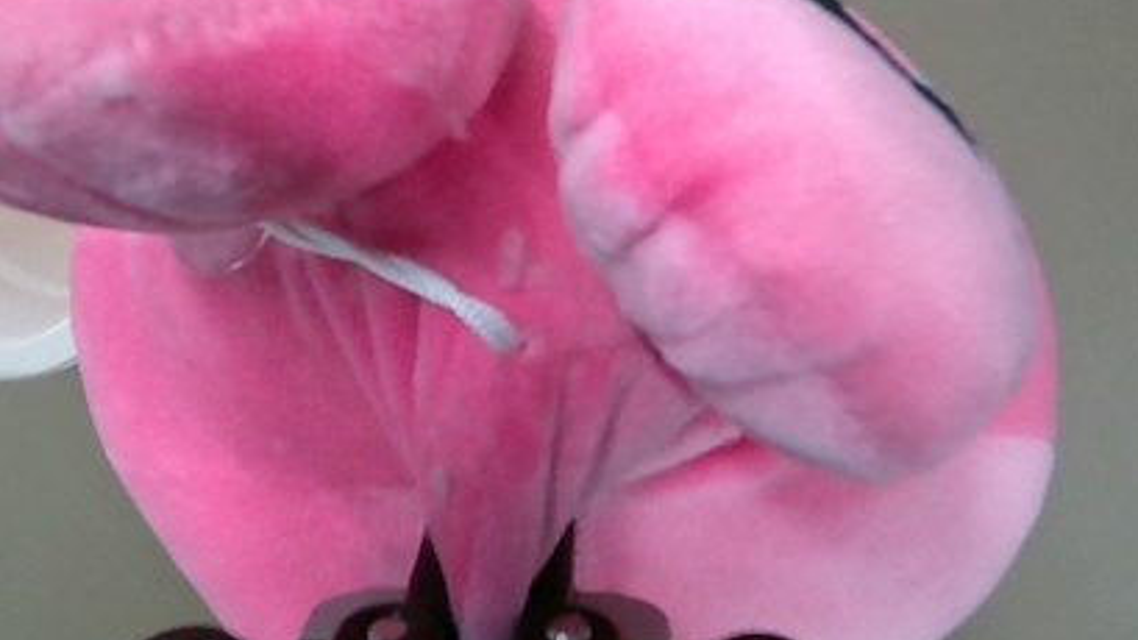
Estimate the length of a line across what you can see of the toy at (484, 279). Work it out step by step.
True span ≈ 12.6 cm
Opposite edges: (120, 477), (898, 55)
Apparent span = sqrt((898 - 120)^2 + (477 - 55)^2) = 885 px
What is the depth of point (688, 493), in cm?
13.7
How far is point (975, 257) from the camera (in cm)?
11.7
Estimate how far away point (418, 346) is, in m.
0.14
